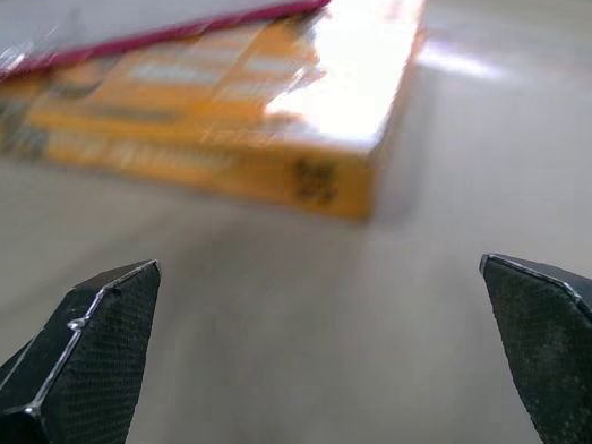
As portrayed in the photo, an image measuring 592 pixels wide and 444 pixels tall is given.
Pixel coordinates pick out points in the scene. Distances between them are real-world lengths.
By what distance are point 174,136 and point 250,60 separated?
4.3 cm

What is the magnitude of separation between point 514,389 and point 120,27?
0.560 ft

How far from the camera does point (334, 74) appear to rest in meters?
0.150

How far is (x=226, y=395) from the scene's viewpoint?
0.091m

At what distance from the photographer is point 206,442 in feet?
0.272

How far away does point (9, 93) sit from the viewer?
153mm

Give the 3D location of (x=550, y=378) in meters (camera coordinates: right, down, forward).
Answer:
(0.042, 0.026, 0.075)

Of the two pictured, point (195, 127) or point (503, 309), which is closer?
point (503, 309)

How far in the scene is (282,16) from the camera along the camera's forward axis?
18.3 cm

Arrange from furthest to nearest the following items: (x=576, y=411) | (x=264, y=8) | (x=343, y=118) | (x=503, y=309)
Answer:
(x=264, y=8) > (x=343, y=118) > (x=503, y=309) > (x=576, y=411)

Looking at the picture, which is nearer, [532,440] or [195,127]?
[532,440]

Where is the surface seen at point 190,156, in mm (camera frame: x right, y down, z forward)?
(-33, -21, 139)

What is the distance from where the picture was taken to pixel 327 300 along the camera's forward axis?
0.112 meters

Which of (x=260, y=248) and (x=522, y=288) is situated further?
(x=260, y=248)

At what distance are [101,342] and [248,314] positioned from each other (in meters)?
0.044

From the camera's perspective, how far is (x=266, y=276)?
0.383 ft

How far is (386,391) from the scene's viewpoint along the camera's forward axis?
0.092 m

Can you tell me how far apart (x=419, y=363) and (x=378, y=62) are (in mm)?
104

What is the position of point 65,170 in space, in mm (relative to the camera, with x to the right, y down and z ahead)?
(-79, -18, 148)

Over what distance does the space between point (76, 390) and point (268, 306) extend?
0.055 meters

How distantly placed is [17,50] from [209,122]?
8.6cm

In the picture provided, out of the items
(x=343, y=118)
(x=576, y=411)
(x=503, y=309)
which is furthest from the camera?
(x=343, y=118)

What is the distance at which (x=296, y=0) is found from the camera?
0.601 feet
